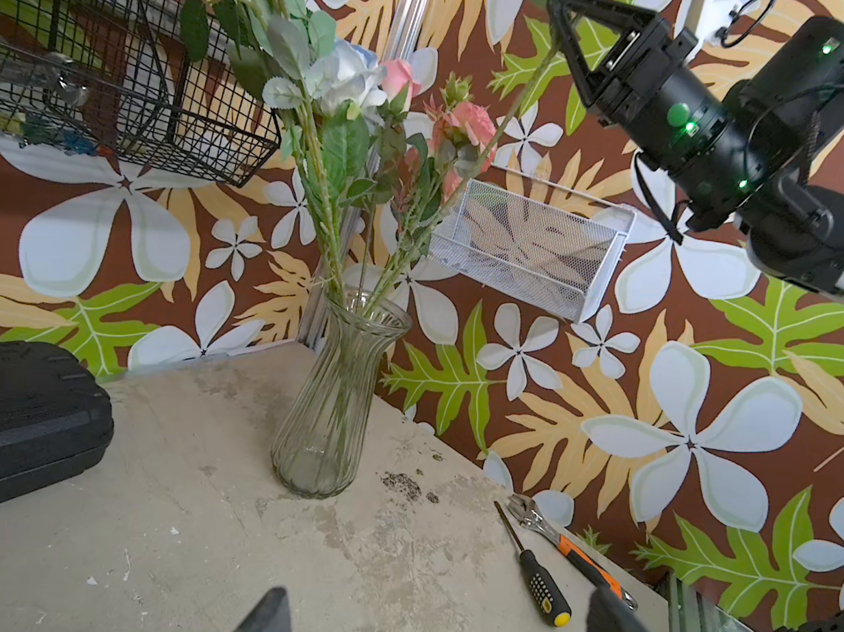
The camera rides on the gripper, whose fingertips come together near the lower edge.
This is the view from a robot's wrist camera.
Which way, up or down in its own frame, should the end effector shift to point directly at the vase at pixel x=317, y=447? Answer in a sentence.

To aim directly at the vase at pixel x=317, y=447, the end effector must shift, in its own frame, down.

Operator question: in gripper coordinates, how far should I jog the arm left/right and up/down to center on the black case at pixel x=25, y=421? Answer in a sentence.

Move the gripper 332 millimeters left and 122 millimeters down.

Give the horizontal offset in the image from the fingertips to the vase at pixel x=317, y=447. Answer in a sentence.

It comes to 133 millimeters left.

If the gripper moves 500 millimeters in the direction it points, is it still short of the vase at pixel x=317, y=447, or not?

No

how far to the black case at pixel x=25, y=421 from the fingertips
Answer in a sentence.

It measures 429 millimeters.

